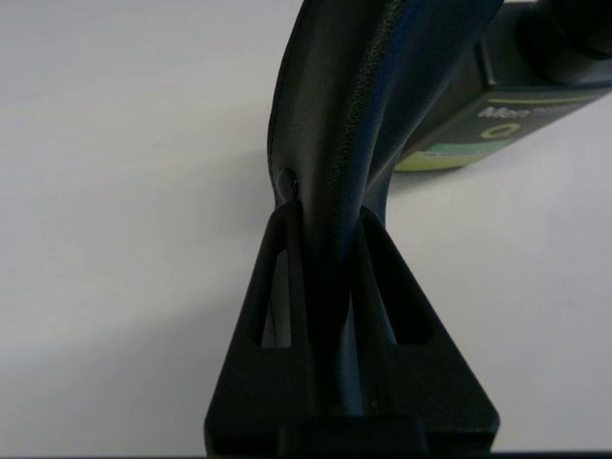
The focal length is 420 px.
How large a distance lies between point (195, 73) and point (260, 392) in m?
0.211

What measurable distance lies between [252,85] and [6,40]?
0.427ft

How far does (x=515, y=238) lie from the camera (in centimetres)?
25.7

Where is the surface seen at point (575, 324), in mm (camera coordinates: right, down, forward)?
(162, 57, 256)

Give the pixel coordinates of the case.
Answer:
[352,90]

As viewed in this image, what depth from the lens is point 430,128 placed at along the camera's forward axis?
0.580ft

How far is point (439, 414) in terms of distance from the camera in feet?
0.205

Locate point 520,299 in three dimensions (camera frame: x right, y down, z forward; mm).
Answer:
(126, 41, 251)

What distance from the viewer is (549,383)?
0.803 feet

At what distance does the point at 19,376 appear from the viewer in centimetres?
18.8

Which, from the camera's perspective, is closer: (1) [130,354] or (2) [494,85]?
(2) [494,85]

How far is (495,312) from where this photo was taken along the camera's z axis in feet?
0.806

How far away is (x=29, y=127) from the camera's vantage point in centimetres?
21.0

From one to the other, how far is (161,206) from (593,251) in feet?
0.860

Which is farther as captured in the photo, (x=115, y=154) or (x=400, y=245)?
(x=400, y=245)

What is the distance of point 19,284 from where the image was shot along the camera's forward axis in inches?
7.68

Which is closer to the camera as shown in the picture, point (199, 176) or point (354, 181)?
point (354, 181)

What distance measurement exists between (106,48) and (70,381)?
17.4 cm
